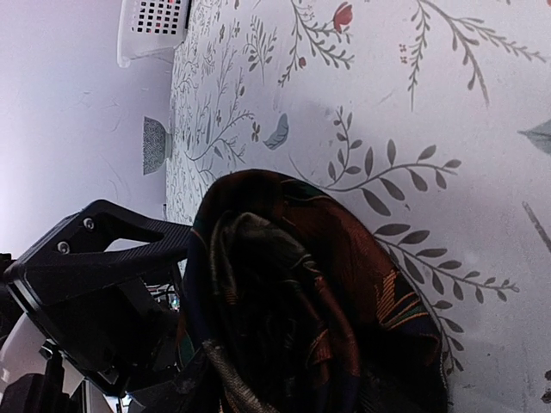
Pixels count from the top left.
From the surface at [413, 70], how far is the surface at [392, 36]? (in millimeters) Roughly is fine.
About 14 mm
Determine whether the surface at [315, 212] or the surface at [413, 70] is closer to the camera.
The surface at [413, 70]
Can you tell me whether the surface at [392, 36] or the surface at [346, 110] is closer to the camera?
The surface at [392, 36]
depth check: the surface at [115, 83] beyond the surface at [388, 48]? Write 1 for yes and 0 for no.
1
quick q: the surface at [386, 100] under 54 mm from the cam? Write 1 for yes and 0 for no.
0
